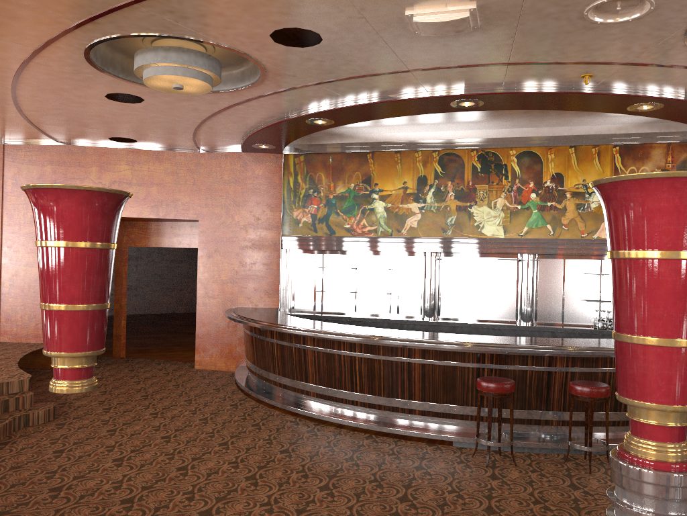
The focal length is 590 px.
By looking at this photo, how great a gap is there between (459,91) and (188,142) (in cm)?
474

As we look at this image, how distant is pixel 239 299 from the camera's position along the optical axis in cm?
961

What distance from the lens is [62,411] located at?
6.85 m

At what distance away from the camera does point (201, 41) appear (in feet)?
16.3

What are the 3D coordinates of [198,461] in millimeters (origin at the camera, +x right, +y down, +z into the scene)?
(-1286, 1724, 5269)

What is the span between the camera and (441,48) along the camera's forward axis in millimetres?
4984

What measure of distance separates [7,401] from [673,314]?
6.56 metres

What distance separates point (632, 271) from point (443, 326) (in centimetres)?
723

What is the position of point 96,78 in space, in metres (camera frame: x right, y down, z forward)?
(-2.52, -1.92, 6.07)

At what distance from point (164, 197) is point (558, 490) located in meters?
7.37

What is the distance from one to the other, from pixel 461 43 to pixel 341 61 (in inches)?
43.5

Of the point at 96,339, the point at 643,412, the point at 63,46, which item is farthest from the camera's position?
the point at 63,46

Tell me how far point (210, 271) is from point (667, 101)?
22.4 feet

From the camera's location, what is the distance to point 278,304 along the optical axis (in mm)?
9650

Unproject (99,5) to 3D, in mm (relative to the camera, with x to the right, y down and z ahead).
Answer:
(-1770, -1893, 4317)

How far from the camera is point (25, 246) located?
9.49 meters

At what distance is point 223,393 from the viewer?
802 centimetres

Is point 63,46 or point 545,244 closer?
point 63,46

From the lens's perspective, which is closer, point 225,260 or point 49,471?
point 49,471

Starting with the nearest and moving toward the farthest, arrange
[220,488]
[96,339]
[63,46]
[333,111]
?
[96,339] → [220,488] → [63,46] → [333,111]

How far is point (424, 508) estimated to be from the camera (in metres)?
4.36

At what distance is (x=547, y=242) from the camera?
8.51 m

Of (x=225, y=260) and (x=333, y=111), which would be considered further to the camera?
(x=225, y=260)
